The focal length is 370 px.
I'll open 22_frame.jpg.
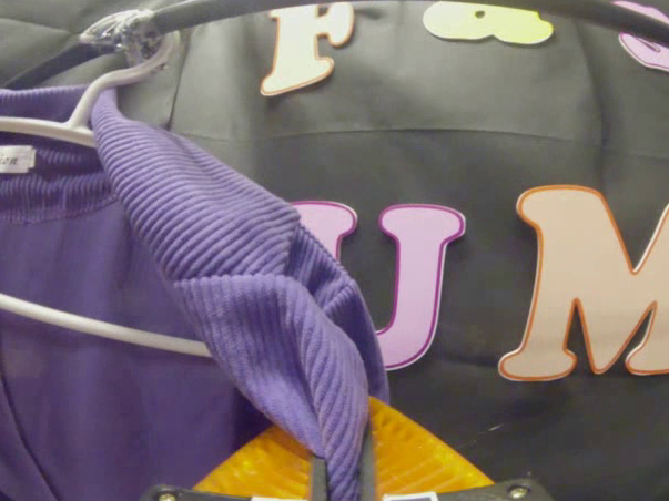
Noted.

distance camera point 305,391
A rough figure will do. 100 millimeters.
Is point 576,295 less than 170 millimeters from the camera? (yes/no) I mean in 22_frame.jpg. No.
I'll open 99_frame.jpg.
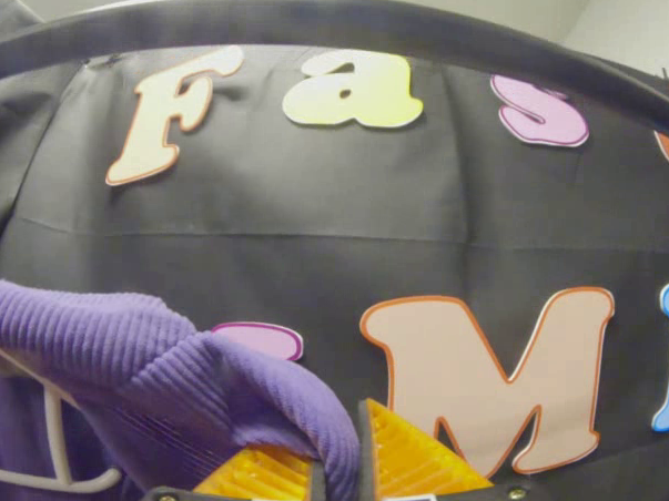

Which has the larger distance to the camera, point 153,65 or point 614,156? Point 153,65.
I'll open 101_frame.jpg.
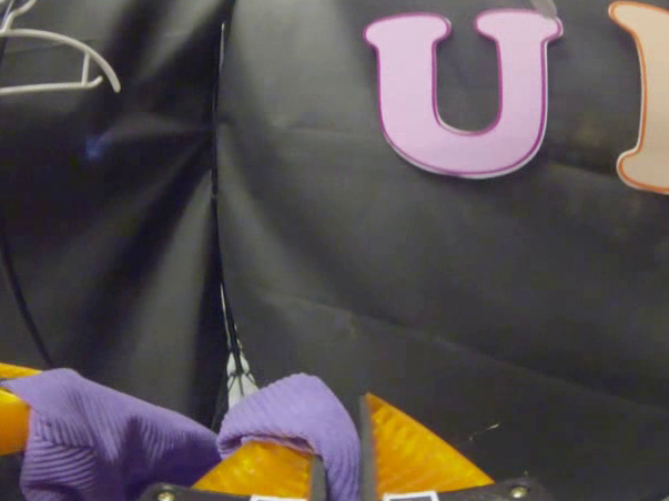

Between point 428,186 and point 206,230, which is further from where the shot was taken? Point 206,230.
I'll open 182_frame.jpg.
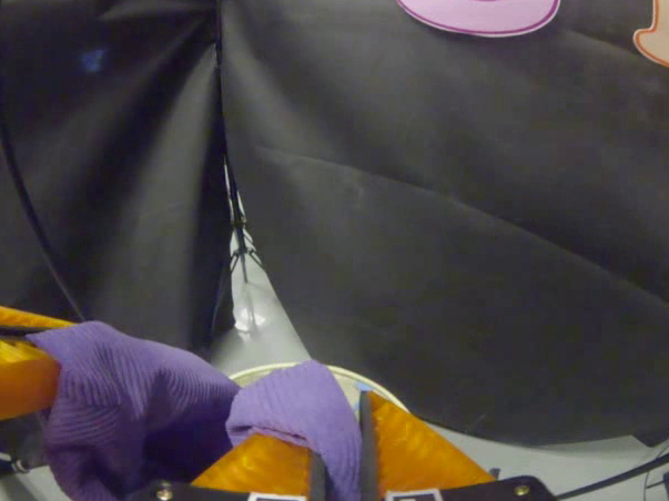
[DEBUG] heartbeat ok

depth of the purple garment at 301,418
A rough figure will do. 105 millimeters.
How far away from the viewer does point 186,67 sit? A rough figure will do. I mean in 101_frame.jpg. 555 millimeters.
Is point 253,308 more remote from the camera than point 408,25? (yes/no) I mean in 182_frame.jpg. Yes.
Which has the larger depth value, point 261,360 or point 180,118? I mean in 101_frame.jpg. Point 261,360.
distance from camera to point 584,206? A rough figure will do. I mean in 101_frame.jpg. 374 millimeters.
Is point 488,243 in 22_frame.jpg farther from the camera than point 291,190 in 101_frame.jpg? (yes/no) No.
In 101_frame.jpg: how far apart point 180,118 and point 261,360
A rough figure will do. 575 millimeters.
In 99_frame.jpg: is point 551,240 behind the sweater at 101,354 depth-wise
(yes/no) Yes.
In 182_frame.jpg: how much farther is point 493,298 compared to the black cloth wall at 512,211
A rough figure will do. 73 millimeters.
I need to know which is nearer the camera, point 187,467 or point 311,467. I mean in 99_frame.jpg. Point 311,467.
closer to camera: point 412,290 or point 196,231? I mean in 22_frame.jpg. Point 196,231.
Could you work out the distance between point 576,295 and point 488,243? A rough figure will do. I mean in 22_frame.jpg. 146 millimeters.
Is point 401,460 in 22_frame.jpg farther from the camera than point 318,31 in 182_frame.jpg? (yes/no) No.
